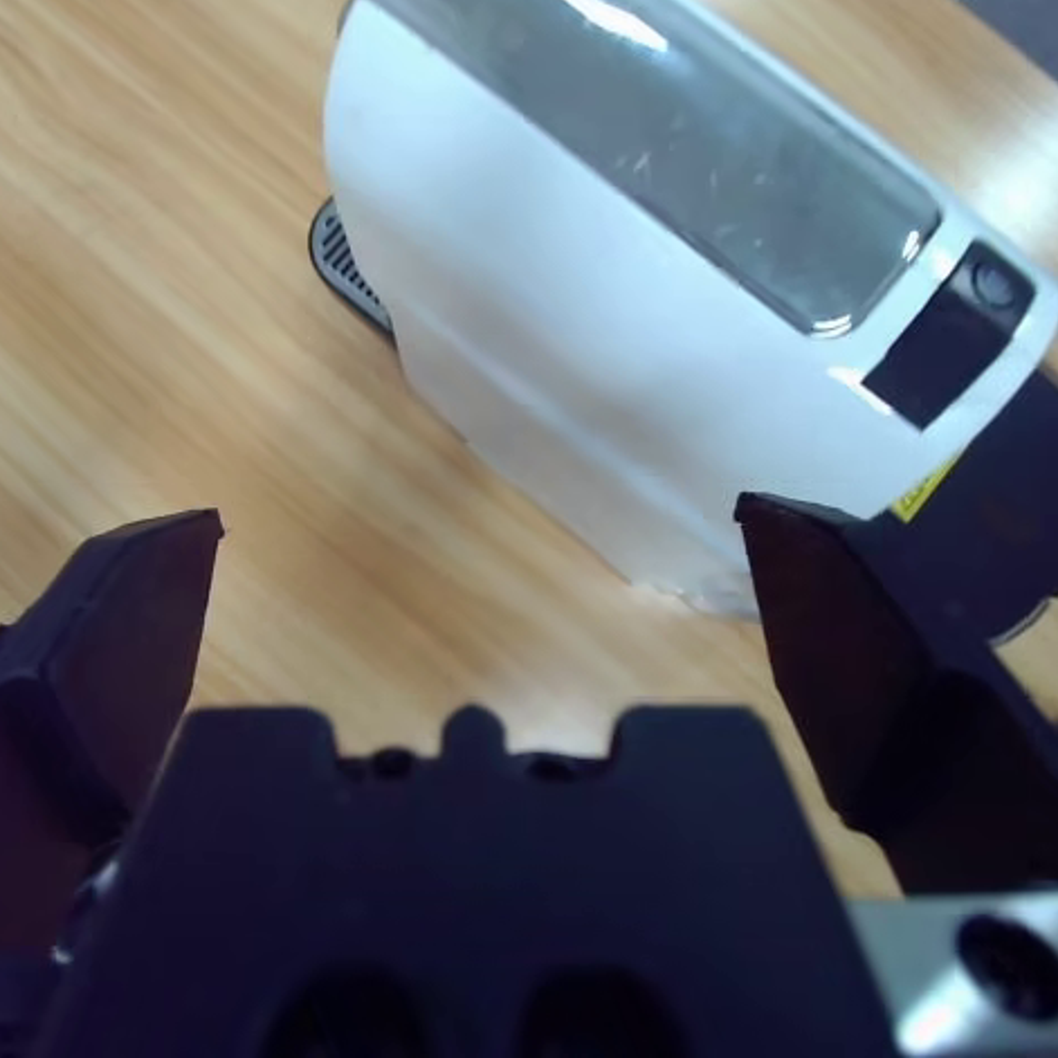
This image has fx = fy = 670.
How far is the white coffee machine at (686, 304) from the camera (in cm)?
17.1
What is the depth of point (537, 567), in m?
0.37
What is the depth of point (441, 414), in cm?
37.2
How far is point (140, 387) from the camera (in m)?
0.38
